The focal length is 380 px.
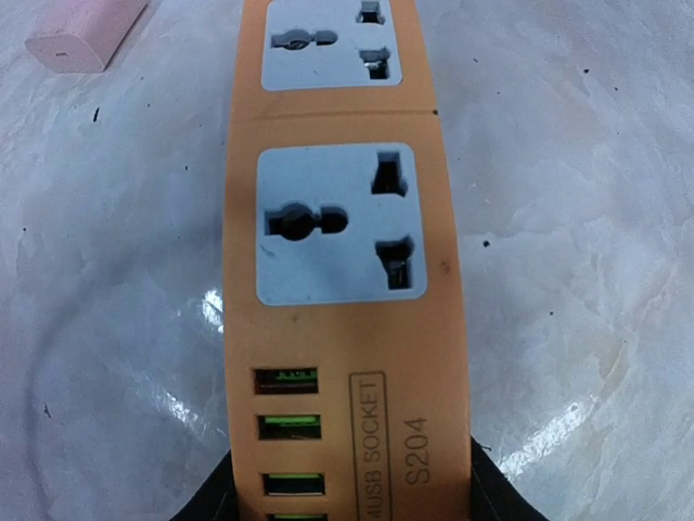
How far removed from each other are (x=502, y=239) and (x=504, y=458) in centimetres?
6.5

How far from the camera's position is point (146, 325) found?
0.104 m

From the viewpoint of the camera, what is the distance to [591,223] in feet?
0.356

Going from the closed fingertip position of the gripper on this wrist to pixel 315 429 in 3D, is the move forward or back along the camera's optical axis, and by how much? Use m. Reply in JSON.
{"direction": "back", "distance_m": 0.024}

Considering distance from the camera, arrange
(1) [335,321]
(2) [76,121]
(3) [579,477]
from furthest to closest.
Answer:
(2) [76,121]
(3) [579,477]
(1) [335,321]

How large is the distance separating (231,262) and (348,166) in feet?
0.102

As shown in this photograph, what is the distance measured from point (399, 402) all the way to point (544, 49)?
0.140m

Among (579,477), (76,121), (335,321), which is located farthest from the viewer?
(76,121)

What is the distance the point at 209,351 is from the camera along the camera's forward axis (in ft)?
0.337

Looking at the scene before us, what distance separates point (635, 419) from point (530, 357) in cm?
5.1

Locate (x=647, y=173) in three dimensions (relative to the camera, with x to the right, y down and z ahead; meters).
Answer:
(0.114, -0.033, 0.112)

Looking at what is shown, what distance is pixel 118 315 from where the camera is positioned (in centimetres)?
10.5

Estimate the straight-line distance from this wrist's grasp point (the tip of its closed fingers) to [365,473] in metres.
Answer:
0.029

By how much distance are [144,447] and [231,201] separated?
0.269ft

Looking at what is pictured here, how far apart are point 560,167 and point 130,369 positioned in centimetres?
15.2

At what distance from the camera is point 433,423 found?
0.069 meters

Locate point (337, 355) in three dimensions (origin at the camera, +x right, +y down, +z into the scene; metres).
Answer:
(-0.002, 0.018, 0.071)

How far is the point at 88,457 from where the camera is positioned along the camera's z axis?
9.6cm

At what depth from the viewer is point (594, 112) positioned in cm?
11.7

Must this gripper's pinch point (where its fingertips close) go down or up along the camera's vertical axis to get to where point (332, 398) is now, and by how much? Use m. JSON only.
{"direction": "up", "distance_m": 0.025}

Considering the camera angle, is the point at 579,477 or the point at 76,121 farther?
the point at 76,121

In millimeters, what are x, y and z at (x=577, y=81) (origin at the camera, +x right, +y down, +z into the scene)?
(89, -70, 119)

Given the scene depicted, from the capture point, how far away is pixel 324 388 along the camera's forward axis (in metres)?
0.070

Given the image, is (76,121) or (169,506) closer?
(169,506)

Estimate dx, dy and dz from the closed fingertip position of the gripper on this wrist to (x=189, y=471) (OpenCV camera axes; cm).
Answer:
(-4.9, 1.2, 0.1)

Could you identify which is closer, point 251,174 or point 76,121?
point 251,174

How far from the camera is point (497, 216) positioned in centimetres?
10.9
